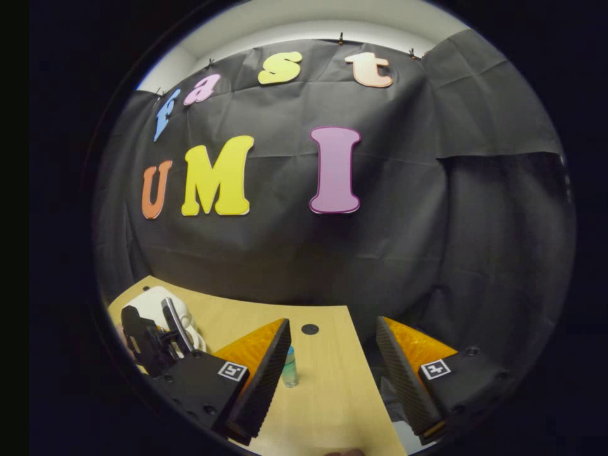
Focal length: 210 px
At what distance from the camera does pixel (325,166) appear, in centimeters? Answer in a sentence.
The z-distance from the camera to pixel (325,166) is 60.7 cm.

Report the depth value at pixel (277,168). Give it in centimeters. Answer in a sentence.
Measured from the camera, pixel (277,168) is 63.9 cm away.

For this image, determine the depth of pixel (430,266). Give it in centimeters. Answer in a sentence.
The depth of pixel (430,266) is 70.5 cm.

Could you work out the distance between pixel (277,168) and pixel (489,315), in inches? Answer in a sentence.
The 3D distance between pixel (277,168) and pixel (489,315) comes to 40.1 in.

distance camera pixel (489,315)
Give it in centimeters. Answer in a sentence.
In this image, the depth of pixel (489,315) is roughly 43.1 cm.

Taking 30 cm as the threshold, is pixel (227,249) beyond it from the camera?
yes

